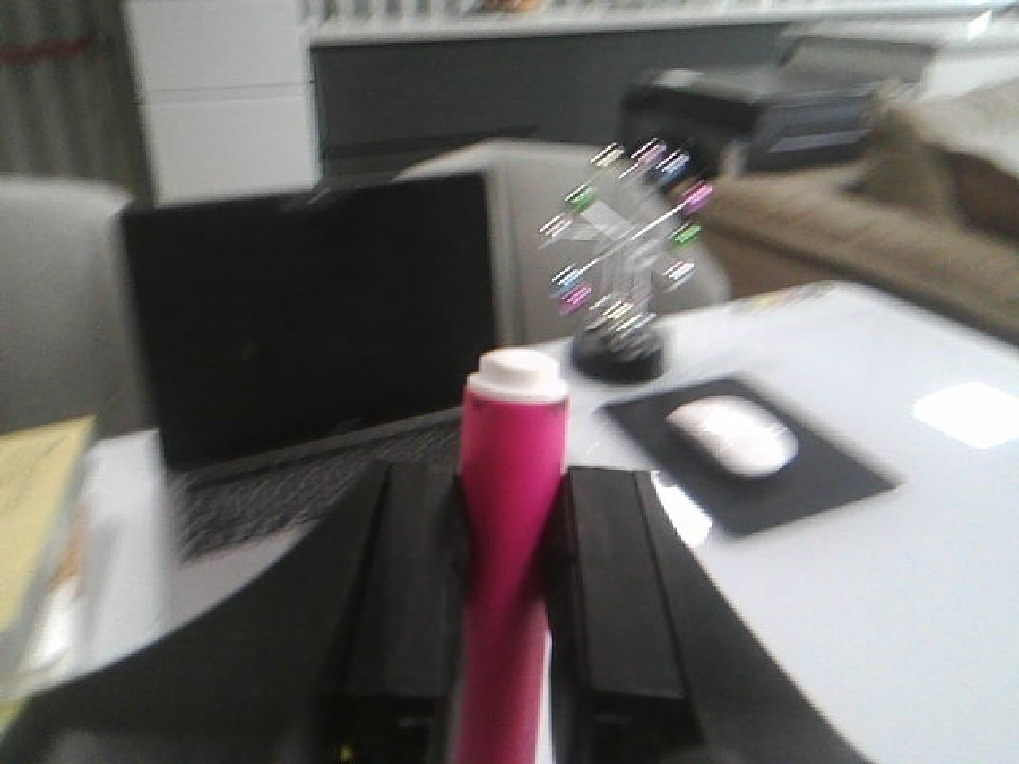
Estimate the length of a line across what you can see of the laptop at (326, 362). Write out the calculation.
Physical size ≈ 28.0 cm
Edges: (149, 380), (491, 347)
Size in the image = √((491 - 149)² + (380 - 347)²) = 344 px
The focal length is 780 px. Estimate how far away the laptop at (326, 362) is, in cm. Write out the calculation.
Distance = focal length · physical size / size in the image = 780 · 28.0 / 344 = 63.5 cm
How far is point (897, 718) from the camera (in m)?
0.422
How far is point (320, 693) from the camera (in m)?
0.067
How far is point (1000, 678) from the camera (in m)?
0.444
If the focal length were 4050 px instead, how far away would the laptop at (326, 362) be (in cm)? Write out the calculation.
Distance = focal length · physical size / size in the image = 4050 · 28.0 / 344 = 329.7 cm
